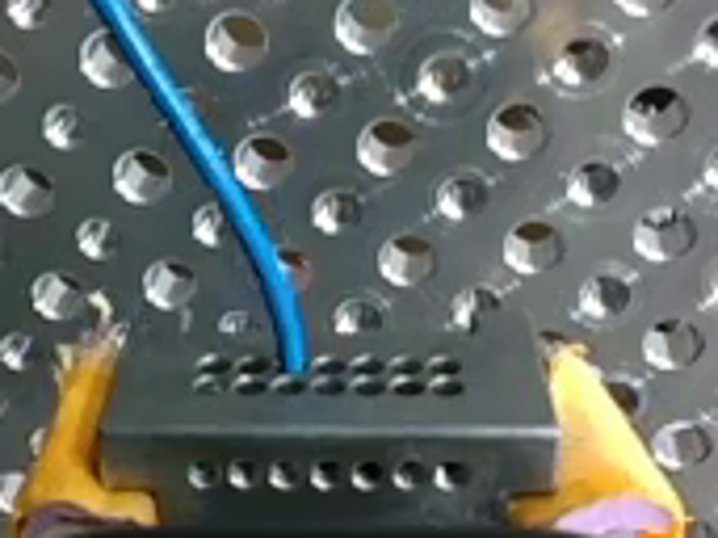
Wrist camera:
Euclidean the grey connector at (338, 439)–the surface at (60, 443): 3 cm
Euclidean the surface at (438, 195)–the surface at (245, 52): 4 cm
Euclidean the surface at (212, 321)–the surface at (522, 170): 6 cm
Euclidean the surface at (543, 472)–the surface at (556, 98): 9 cm
the grey connector at (338, 439) depth from viewpoint: 11 cm
farther from lens, the surface at (556, 98) or the surface at (60, 443): the surface at (556, 98)
the surface at (543, 472) camera range: 12 cm
